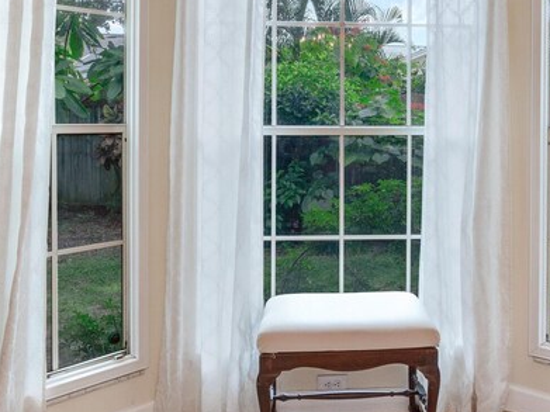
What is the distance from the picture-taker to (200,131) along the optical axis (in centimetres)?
233

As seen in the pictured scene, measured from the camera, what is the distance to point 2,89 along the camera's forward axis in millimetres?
1991

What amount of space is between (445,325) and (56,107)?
1874 mm

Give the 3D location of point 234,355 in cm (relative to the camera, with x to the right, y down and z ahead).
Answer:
(-16, 62, 235)

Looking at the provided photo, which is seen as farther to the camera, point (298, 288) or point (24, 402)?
point (298, 288)

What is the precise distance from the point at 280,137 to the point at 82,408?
140 cm

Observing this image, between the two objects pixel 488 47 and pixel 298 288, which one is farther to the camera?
pixel 298 288

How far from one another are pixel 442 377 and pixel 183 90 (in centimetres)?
168

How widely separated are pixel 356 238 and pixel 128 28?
4.55 ft

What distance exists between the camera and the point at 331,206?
2.55 meters

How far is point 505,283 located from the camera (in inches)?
91.7

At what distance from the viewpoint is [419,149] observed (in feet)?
8.19

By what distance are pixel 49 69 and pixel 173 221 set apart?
760mm

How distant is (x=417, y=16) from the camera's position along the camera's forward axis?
2.41 meters

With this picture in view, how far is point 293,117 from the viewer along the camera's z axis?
98.3 inches

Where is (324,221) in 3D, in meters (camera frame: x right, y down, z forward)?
(0.24, 0.07, 2.55)

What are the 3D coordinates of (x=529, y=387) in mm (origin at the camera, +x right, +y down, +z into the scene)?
(1178, 837, 2460)

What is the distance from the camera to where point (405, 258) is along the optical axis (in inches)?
100

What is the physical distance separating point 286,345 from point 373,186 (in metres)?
0.88

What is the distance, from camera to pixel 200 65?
90.3 inches
